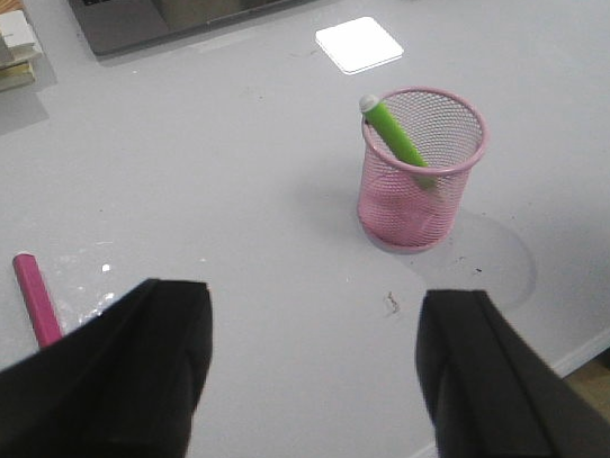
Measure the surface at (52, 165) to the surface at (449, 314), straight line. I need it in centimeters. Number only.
47.1
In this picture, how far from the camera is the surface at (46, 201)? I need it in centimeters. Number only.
47.2
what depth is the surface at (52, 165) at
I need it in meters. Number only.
0.496
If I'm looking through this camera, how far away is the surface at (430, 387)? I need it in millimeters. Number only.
105
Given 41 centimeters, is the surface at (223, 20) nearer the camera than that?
nope
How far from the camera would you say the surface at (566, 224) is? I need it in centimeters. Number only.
45.6
